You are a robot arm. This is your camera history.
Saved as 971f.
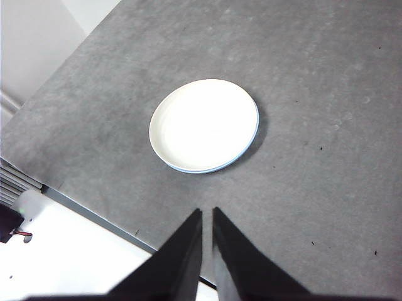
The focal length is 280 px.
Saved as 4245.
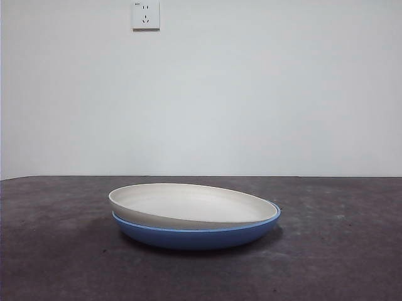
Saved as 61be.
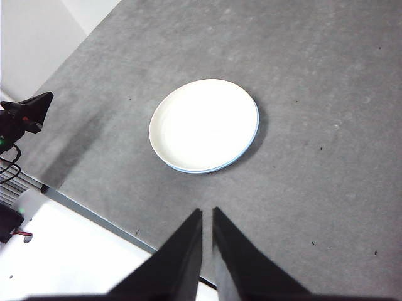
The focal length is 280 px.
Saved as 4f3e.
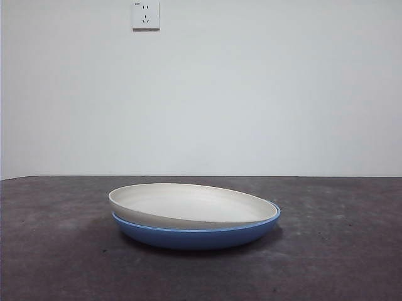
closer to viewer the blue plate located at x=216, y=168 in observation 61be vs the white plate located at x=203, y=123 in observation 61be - The blue plate
